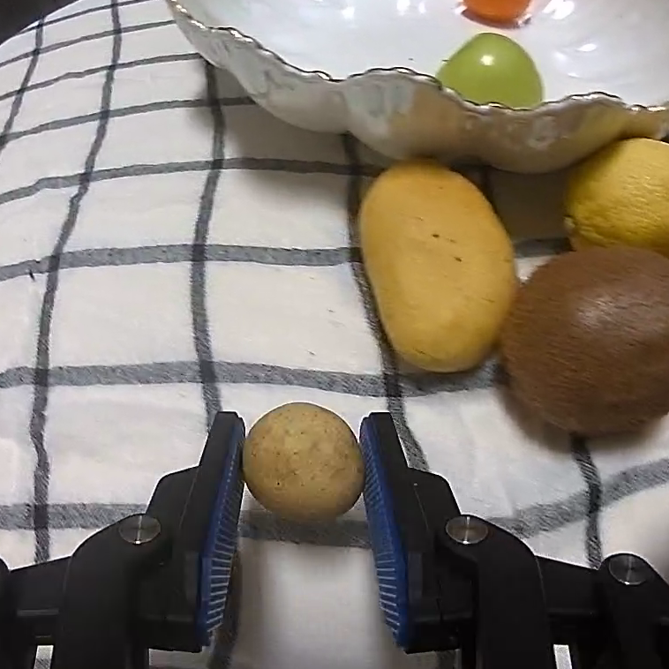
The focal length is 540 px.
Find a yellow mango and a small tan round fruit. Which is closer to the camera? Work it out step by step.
Yellow mango: pixel (438, 254), depth ~ 16.2 cm
Small tan round fruit: pixel (300, 449), depth ~ 10.3 cm
Comparison: 10.3 < 16.2
Closer: small tan round fruit
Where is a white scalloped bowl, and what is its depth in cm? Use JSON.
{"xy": [334, 15], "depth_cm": 30.7}
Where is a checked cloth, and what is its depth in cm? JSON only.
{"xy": [114, 254], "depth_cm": 20.8}
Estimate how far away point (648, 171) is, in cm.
15.7
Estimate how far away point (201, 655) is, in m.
0.120
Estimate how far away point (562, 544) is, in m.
0.133
